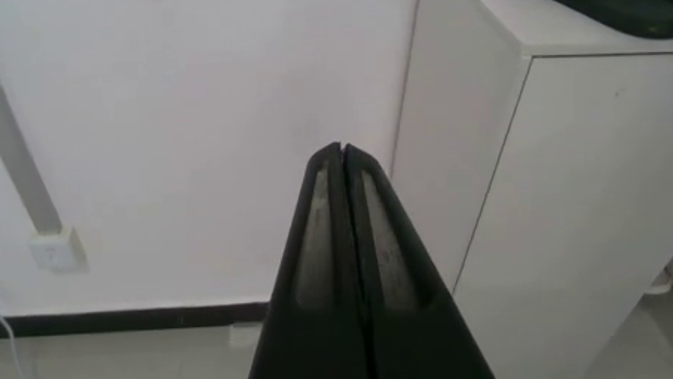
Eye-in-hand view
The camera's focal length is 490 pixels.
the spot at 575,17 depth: 37.6 cm
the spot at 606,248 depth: 50.4 cm
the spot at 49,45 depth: 53.1 cm
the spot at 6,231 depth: 69.0 cm
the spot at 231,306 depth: 86.5 cm
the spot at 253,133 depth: 64.9 cm
